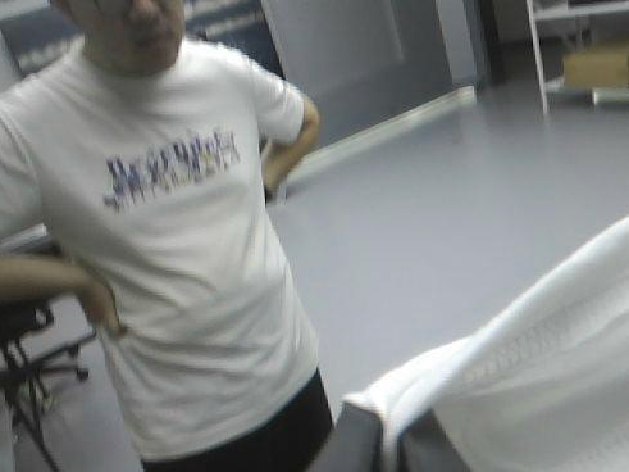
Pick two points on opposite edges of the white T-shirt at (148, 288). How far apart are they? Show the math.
Actual span: about 63.5 cm
Endpoints: (136, 79), (158, 459)
Apparent span = sqrt((158 - 136)^2 + (459 - 79)^2) = 381 px
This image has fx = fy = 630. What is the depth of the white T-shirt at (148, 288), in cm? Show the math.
Depth = focal length * actual span / apparent span = 630 * 63.5 / 381 = 105.0 cm
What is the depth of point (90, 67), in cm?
92.1
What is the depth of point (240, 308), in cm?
109.5
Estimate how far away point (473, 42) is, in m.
5.743
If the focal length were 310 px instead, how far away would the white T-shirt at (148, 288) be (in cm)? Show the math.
Depth = focal length * actual span / apparent span = 310 * 63.5 / 381 = 51.7 cm
